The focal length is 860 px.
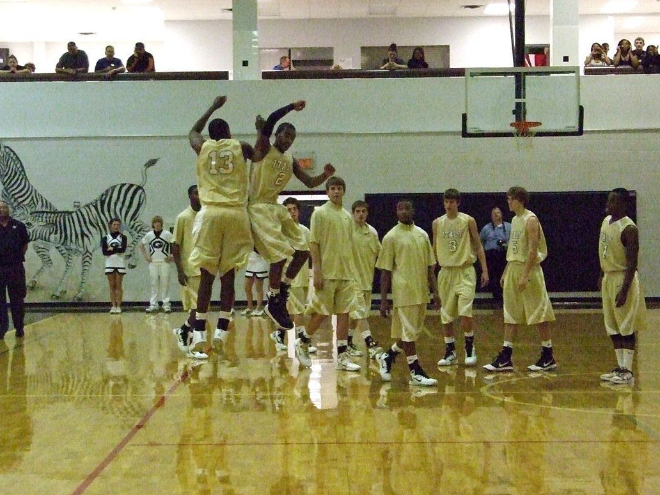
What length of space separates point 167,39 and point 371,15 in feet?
18.0

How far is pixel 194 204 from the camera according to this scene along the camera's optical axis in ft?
32.6

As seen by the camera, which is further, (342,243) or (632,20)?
(632,20)

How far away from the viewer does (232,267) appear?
749 cm

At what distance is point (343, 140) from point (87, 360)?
8186 mm

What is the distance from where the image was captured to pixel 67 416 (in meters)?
6.84

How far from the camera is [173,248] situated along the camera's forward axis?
9984 mm

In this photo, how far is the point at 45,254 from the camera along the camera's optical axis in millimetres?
16844

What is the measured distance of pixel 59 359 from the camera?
10.1 m

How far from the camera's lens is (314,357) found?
1006cm

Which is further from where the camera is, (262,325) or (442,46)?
(442,46)

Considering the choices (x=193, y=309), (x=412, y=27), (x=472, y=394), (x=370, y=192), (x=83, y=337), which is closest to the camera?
(x=472, y=394)

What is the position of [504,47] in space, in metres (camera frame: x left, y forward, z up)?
(-4.61, 22.80, 5.29)

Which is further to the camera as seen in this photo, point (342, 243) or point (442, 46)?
point (442, 46)

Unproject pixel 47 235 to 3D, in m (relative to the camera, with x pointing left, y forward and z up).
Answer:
(5.56, 16.83, 0.23)

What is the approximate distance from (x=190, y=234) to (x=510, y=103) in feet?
18.9

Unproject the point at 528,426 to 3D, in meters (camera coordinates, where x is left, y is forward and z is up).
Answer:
(-1.45, 6.32, -1.31)

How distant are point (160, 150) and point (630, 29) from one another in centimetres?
1428

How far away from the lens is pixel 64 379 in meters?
8.64

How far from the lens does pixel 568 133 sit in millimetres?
13543

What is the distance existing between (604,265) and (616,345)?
2.53ft

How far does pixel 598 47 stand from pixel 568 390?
11091 millimetres

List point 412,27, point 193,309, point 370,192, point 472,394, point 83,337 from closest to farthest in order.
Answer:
point 472,394 < point 193,309 < point 83,337 < point 370,192 < point 412,27
